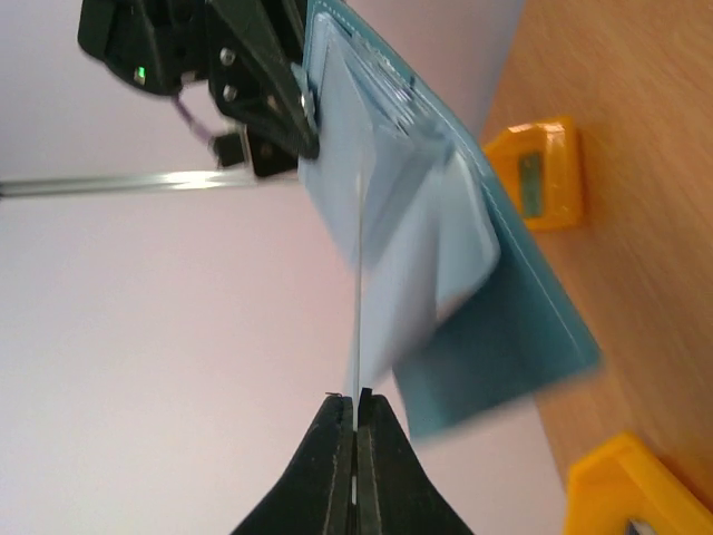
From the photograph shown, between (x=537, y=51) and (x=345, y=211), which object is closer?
(x=345, y=211)

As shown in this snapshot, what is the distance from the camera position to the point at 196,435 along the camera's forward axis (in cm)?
61.9

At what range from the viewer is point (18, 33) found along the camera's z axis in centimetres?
62.3

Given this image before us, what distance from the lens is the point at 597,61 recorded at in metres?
0.458

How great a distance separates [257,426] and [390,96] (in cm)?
58.4

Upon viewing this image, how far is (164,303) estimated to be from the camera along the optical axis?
2.405 feet

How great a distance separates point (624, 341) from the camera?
44.6cm

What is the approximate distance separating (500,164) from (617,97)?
210 millimetres

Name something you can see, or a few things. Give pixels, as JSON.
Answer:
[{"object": "card", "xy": [362, 290]}]

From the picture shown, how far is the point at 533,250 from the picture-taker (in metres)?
0.113

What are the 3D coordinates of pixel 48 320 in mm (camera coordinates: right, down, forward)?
(-501, 93, 711)

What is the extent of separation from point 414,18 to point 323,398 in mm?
589

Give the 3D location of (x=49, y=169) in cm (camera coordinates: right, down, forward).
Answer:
(-59.4, -18.4, 84.5)

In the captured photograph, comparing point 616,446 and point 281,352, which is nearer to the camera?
point 616,446

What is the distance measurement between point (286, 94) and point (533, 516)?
0.624m

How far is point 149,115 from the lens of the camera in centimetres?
75.3

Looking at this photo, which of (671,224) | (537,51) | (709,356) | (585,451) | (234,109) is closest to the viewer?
(234,109)

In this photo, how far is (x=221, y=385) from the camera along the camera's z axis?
66.0 cm
